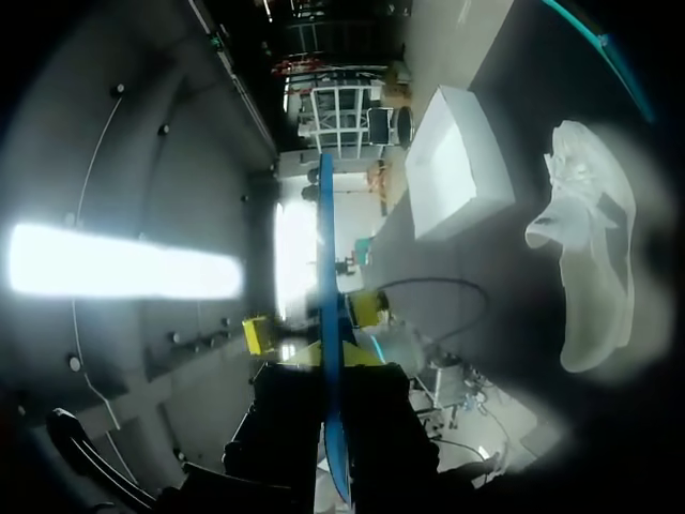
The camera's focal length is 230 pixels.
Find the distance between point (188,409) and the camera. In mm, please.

Approximately 2052 mm

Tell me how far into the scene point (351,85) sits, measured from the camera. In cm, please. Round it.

Approximately 250 cm

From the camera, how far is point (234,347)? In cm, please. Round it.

Approximately 366 cm

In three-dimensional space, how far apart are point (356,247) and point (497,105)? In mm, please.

Approximately 2833 mm

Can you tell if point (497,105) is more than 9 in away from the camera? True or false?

True

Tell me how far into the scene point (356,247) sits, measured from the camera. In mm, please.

Approximately 3115 mm

